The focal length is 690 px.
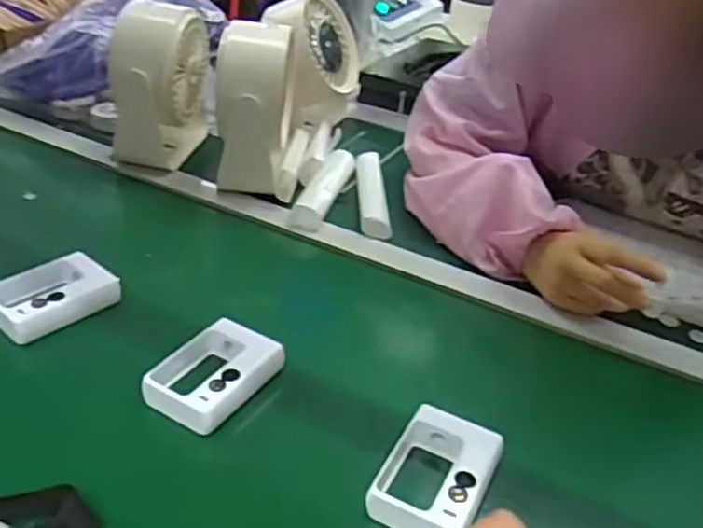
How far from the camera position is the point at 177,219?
875mm

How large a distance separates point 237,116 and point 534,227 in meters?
0.33

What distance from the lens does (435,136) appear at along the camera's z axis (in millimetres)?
798

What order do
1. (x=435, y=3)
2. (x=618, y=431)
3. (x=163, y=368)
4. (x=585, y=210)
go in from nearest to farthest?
(x=163, y=368) < (x=618, y=431) < (x=585, y=210) < (x=435, y=3)

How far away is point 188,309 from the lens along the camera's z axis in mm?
888

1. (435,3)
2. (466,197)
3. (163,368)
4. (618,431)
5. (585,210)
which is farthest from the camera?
(435,3)

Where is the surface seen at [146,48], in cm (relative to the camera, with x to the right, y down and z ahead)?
(-22.2, -23.5, 75.4)

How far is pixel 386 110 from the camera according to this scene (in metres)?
1.04

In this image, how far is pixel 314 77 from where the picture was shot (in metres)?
0.88

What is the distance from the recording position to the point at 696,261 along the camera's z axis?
0.75 meters

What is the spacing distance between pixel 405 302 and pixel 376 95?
0.44 metres

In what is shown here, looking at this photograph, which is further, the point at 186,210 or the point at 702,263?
the point at 186,210

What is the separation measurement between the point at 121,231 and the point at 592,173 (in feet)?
1.86

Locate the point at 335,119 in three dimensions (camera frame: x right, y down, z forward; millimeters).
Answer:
(-23, -206, 991)

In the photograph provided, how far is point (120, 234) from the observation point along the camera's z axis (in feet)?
2.79

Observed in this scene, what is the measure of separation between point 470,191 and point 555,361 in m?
0.19

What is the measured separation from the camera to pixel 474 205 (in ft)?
2.34

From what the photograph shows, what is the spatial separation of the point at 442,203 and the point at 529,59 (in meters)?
0.20

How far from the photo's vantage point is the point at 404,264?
71.1 centimetres

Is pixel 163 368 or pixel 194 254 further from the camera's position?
pixel 194 254

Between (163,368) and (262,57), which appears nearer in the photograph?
(163,368)

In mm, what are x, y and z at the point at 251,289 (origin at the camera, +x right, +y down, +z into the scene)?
(-130, 33, 901)

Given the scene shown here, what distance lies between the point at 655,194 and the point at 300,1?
0.49 m
